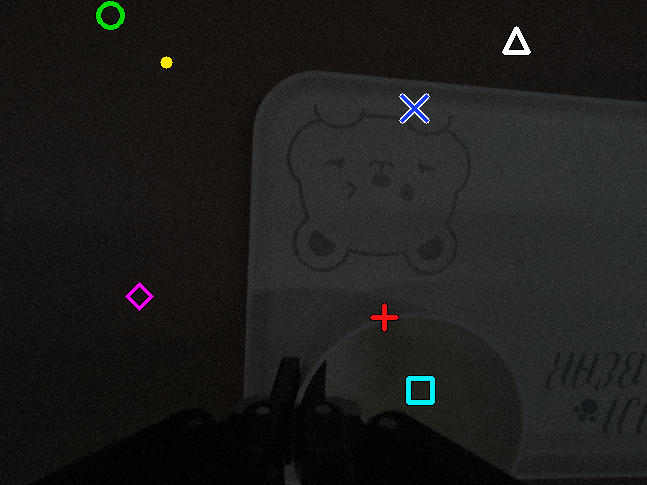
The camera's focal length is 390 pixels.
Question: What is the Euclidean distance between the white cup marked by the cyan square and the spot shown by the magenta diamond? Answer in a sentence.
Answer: distance from the white cup marked by the cyan square to the spot shown by the magenta diamond is roughly 15.8 cm

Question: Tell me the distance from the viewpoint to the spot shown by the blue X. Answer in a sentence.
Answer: Relative to the camera, the spot shown by the blue X sits at a depth of 21.8 cm.

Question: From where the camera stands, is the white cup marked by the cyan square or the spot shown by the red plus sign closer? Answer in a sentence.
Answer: Of the spot shown by the red plus sign and the white cup marked by the cyan square, the one nearer the lens is the spot shown by the red plus sign.

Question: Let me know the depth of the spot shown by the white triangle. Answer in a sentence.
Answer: The estimated depth of the spot shown by the white triangle from the camera is 22.5 cm.

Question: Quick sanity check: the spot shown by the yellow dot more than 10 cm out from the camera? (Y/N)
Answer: Y.

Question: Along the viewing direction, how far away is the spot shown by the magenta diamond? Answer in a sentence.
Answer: The spot shown by the magenta diamond has a depth from the camera of 21.1 cm.

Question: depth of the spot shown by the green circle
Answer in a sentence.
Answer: The picture puts the spot shown by the green circle at a depth of 20.1 cm.

